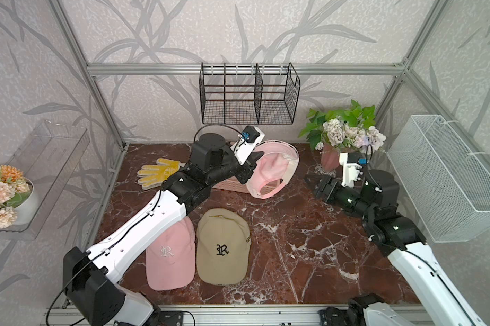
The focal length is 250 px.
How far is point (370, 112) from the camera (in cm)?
89.4
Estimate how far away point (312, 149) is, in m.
0.910
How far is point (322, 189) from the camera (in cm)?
64.5
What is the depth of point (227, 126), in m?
0.514
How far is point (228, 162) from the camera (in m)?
0.605
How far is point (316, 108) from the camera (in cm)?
113.3
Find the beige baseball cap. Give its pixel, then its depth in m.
(223, 237), 0.830 m
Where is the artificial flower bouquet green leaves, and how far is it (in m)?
(354, 126), 0.870 m
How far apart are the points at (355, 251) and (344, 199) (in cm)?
39.0
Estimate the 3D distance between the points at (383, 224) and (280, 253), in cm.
43.4
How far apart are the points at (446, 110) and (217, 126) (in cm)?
76.4
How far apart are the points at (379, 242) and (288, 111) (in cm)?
58.1
